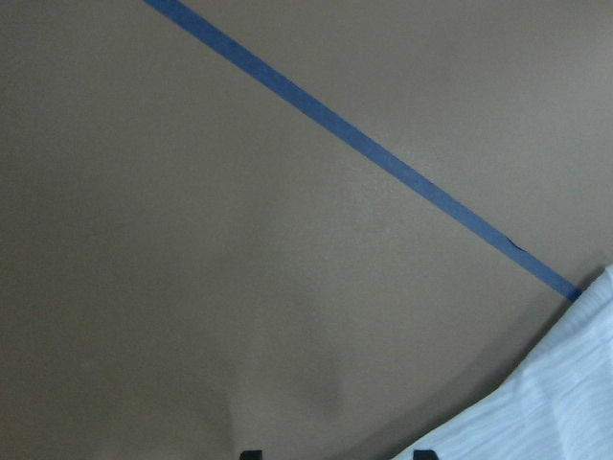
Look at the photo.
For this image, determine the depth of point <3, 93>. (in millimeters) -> 153 millimeters
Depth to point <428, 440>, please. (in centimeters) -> 18.6 centimeters
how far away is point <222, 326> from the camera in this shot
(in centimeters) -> 17.0 centimeters
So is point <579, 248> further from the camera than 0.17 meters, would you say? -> yes
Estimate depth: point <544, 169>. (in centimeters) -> 26.4 centimeters
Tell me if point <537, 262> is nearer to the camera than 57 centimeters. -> yes
